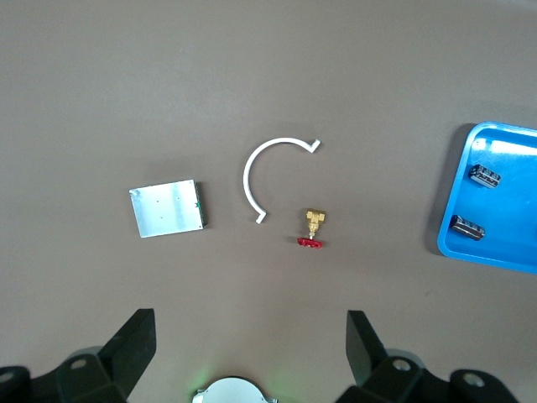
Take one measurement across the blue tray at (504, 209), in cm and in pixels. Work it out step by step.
Actual span ≈ 26.3 cm
Opposite edges: (485, 263), (512, 125)
Span in the image = √((512 − 485)² + (263 − 125)²) = 141 px
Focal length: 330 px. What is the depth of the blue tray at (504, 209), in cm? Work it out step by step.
Distance from the camera = focal length × actual span / span in the image = 330 × 26.3 / 141 = 61.6 cm
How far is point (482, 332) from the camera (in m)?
0.692
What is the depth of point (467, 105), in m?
0.611
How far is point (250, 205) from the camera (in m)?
0.663
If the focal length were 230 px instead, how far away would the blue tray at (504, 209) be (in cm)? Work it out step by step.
Distance from the camera = focal length × actual span / span in the image = 230 × 26.3 / 141 = 42.9 cm
